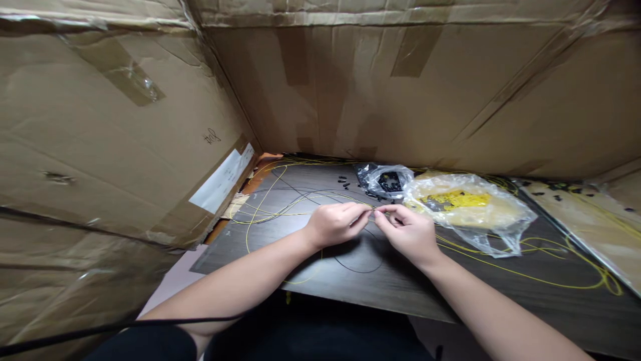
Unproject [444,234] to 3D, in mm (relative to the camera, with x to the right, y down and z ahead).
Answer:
(270, 159, 353)

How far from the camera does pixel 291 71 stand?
0.355 meters

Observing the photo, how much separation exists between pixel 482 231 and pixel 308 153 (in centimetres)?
55.2

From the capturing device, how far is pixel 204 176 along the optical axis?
334 mm

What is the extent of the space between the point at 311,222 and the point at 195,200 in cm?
24.6

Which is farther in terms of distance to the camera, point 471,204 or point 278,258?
point 471,204

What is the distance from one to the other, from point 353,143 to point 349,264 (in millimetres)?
424

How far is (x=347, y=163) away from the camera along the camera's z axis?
553mm

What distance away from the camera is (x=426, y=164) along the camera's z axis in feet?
1.669

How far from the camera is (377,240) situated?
0.336 meters

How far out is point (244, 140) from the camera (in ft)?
1.576

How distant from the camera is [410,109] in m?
0.368

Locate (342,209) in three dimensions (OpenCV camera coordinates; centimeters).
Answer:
(3.1, 6.3, 26.0)

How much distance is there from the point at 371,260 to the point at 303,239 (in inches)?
5.79

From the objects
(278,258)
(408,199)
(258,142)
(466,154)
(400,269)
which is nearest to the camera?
(278,258)

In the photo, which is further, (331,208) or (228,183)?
(228,183)

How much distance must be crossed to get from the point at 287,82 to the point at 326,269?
54.0cm

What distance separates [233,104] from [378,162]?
1.573 ft

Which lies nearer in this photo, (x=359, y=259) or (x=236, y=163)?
(x=359, y=259)

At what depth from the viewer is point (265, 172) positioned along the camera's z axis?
531mm

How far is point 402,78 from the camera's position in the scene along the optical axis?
12.58 inches

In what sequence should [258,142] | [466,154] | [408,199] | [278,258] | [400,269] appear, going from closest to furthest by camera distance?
[278,258], [400,269], [408,199], [466,154], [258,142]

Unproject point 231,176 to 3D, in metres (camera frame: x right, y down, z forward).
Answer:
(-0.246, -0.015, 0.420)
